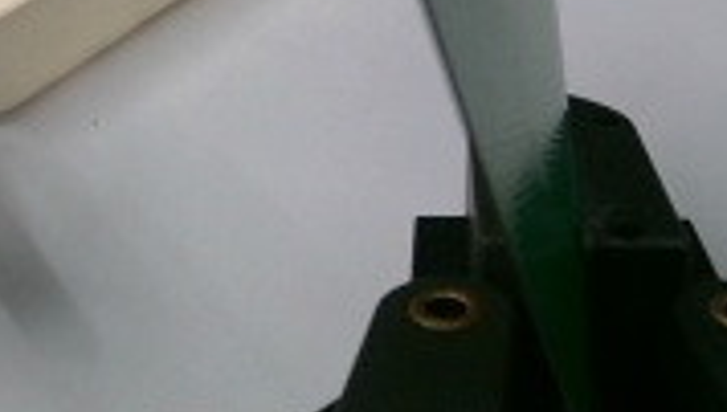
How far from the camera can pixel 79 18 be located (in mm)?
370

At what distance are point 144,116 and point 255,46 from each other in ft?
0.176

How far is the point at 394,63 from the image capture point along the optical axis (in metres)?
0.358

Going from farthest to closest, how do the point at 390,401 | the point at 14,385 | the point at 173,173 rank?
the point at 173,173 → the point at 14,385 → the point at 390,401

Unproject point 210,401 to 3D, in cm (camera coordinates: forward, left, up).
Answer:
(29.3, 4.7, -6.1)

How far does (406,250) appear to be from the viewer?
307 mm

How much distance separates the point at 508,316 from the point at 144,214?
28.7 centimetres

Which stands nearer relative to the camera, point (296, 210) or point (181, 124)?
point (296, 210)

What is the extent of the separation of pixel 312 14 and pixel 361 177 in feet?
0.309

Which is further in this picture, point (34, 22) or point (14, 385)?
point (34, 22)

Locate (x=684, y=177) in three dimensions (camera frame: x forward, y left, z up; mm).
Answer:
(297, -110, 9)

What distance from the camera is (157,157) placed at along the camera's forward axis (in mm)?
358

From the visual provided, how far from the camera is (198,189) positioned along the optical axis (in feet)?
1.129

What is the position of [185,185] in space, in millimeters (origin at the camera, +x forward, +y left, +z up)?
(346, 66, 8)

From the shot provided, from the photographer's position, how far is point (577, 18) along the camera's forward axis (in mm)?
350

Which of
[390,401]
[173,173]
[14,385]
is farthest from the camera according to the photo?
[173,173]

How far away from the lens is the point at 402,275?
0.302 meters

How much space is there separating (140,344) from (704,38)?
233 millimetres

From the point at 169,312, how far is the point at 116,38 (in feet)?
0.461

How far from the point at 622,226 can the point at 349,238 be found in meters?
0.240

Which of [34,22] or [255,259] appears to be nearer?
[255,259]

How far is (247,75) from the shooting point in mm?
372

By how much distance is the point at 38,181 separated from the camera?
14.34 inches
